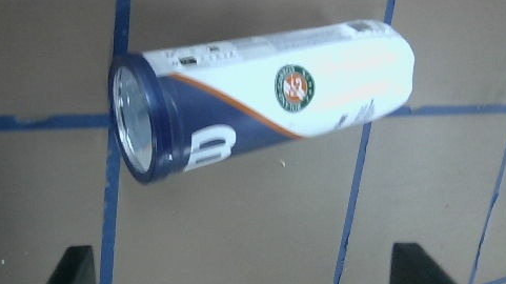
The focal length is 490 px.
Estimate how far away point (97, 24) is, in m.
0.308
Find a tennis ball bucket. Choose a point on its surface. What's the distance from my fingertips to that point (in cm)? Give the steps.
Where the fingertips would meet: pixel (241, 251), depth ≈ 15.9 cm
Tennis ball bucket: pixel (194, 106), depth ≈ 27.0 cm
Forward = object depth - fingertip depth = 27.0 - 15.9 = 11.1 cm
Right of the fingertips ≈ -1.8 cm
Down from the fingertips ≈ -5.2 cm
Distance = √(forward² + right² + down²) = √(11.1² + (-1.8)² + (-5.2)²) = 12.4 cm
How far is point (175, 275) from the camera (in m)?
0.392
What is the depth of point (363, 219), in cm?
48.5
